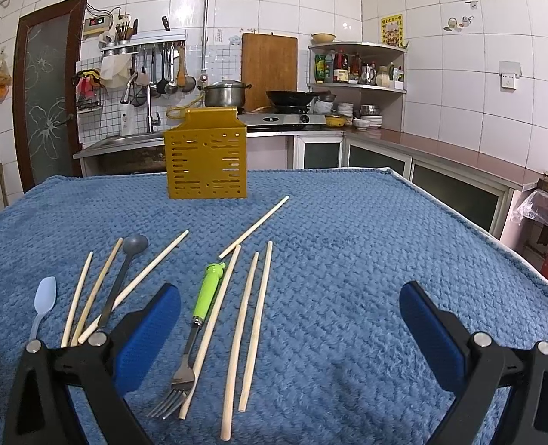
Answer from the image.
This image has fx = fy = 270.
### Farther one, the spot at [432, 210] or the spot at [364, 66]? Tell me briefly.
It would be the spot at [364, 66].

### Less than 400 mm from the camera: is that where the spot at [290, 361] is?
Yes

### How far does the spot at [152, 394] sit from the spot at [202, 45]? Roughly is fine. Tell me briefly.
Roughly 1911 mm.

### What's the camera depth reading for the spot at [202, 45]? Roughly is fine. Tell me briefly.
Around 1467 mm.

